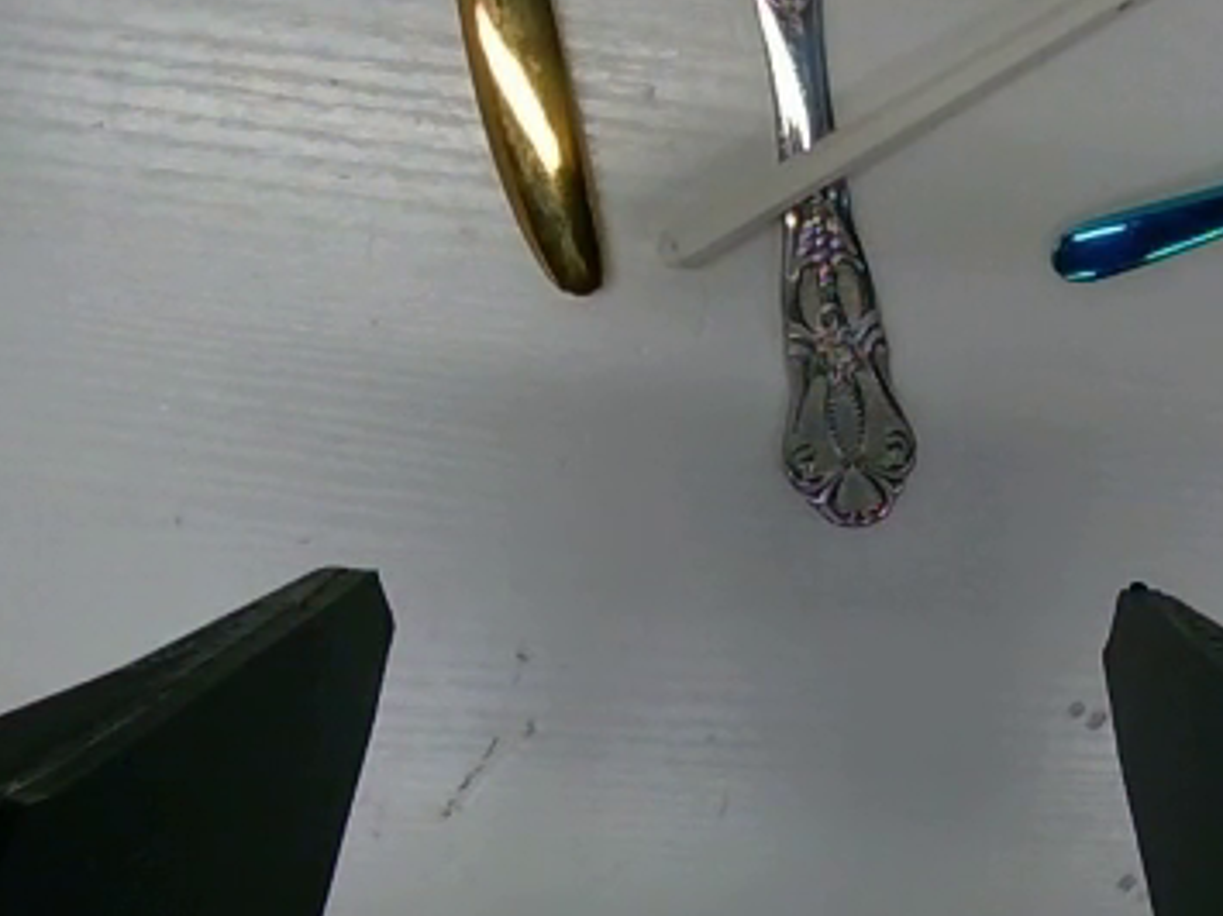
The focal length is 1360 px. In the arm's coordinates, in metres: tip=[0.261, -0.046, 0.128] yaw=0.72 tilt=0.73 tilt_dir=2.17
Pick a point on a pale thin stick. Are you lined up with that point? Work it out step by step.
Pale thin stick: at (925, 87)
Where the gripper would land if lowered vertically: (702, 449)
Error right in the image ≈ 0.043 m
Error up in the image ≈ 0.070 m
Image right, in the arm's axes = (cos(yaw), sin(yaw)) = (cos(0.72), sin(0.72)) = (0.752, 0.659)
Image up, in the arm's axes = (-sin(yaw), cos(yaw)) = (-0.659, 0.752)
Move = error right · image right + error up · image up = 0.043 · (0.752, 0.659) + 0.070 · (-0.659, 0.752) = (-0.014, 0.081) m
Goal = tip + move = (0.261, -0.046) + (-0.014, 0.081) = (0.247, 0.035) m
Length of the move = √((-0.014)² + 0.081²) = 0.082 m
Lined up (within 0.02 m)? 0.082 ≥ 0.02, so no
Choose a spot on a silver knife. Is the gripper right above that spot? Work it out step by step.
Silver knife: at (849, 439)
Where the gripper would land if lowered vertically: (702, 449)
Error right in the image ≈ 0.029 m
Error up in the image ≈ 0.003 m
Image right, in the arm's axes = (cos(yaw), sin(yaw)) = (cos(0.72), sin(0.72)) = (0.752, 0.659)
Image up, in the arm's axes = (-sin(yaw), cos(yaw)) = (-0.659, 0.752)
Move = error right · image right + error up · image up = 0.029 · (0.752, 0.659) + 0.003 · (-0.659, 0.752) = (0.020, 0.021) m
Goal = tip + move = (0.261, -0.046) + (0.020, 0.021) = (0.281, -0.025) m
Length of the move = √(0.020² + 0.021²) = 0.029 m
Lined up (within 0.02 m)? 0.029 ≥ 0.02, so no
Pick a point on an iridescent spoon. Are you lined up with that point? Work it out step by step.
Iridescent spoon: at (1117, 242)
Where the gripper would land if lowered vertically: (702, 449)
Error right in the image ≈ 0.081 m
Error up in the image ≈ 0.041 m
Image right, in the arm's axes = (cos(yaw), sin(yaw)) = (cos(0.72), sin(0.72)) = (0.752, 0.659)
Image up, in the arm's axes = (-sin(yaw), cos(yaw)) = (-0.659, 0.752)
Move = error right · image right + error up · image up = 0.081 · (0.752, 0.659) + 0.041 · (-0.659, 0.752) = (0.034, 0.084) m
Goal = tip + move = (0.261, -0.046) + (0.034, 0.084) = (0.295, 0.038) m
Length of the move = √(0.034² + 0.084²) = 0.091 m
Lined up (within 0.02 m)? 0.091 ≥ 0.02, so no
